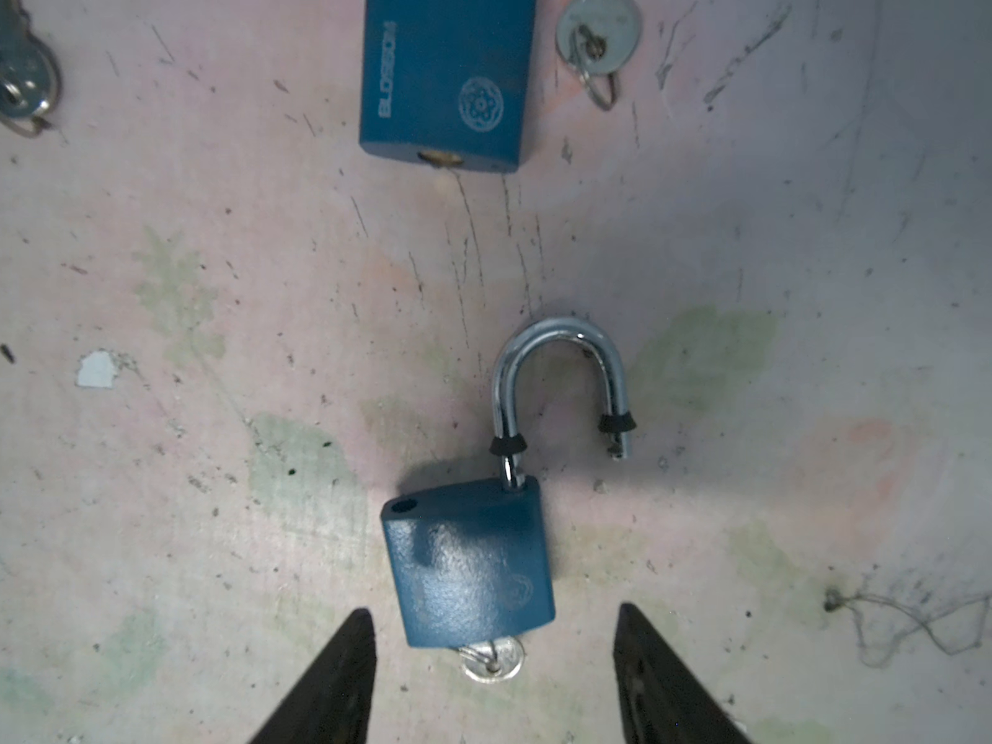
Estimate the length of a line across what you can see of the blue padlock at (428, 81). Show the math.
True size ≈ 3.7 cm
Edge pixels: (363, 78), (527, 86)
Size in the image = √((527 - 363)² + (86 - 78)²) = 164 px
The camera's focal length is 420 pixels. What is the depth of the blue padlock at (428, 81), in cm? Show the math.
Depth = focal length · true size / size in the image = 420 · 3.7 / 164 = 9.5 cm
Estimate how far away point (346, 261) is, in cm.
11.3
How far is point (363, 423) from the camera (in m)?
0.122
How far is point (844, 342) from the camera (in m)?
0.122
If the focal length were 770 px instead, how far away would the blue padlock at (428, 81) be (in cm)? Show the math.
Depth = focal length · true size / size in the image = 770 · 3.7 / 164 = 17.4 cm
